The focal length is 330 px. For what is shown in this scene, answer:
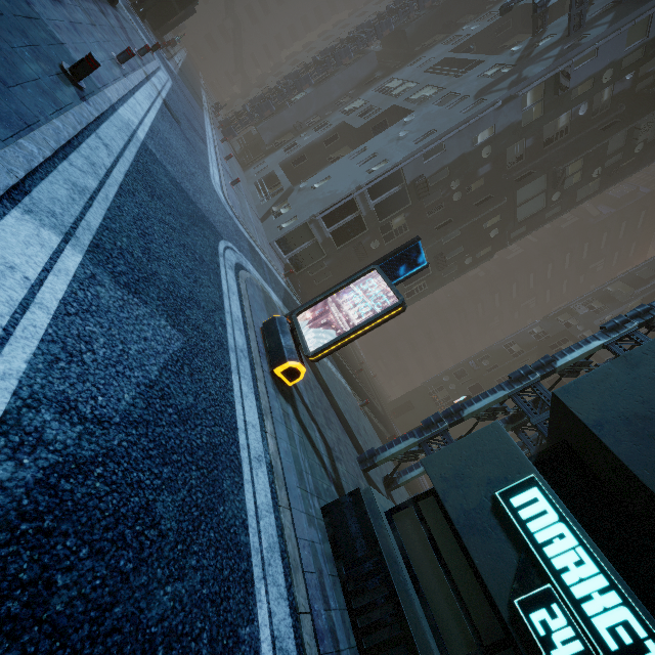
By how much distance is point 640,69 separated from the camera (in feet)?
66.7

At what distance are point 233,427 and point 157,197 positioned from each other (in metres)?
5.23

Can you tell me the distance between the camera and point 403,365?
5644 centimetres

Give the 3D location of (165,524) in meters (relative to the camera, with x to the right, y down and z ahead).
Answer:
(-1.44, 1.75, 2.92)

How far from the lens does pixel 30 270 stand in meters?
3.04

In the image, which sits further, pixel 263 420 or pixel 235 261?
pixel 235 261

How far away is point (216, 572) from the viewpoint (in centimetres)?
314

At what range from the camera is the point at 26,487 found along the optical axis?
83.7 inches

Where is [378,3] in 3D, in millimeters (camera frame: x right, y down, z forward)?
(7701, -49237, 49781)

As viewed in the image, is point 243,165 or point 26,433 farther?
point 243,165

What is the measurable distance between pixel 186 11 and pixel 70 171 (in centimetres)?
3164

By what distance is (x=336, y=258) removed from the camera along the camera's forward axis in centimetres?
2258

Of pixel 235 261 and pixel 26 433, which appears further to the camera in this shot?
pixel 235 261

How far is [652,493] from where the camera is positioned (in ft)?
14.2

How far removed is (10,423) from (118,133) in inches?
274

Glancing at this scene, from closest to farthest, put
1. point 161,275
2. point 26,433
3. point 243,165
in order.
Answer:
point 26,433
point 161,275
point 243,165

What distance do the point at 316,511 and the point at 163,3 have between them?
32540 millimetres

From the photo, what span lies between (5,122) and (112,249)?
5.58 feet

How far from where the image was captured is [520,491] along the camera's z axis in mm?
4789

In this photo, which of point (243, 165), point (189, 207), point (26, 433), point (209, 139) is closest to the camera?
point (26, 433)

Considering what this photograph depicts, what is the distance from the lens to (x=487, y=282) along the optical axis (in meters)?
50.5

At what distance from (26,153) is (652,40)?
2867 centimetres

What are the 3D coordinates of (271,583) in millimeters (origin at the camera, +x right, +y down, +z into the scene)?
(-642, 2951, 3770)
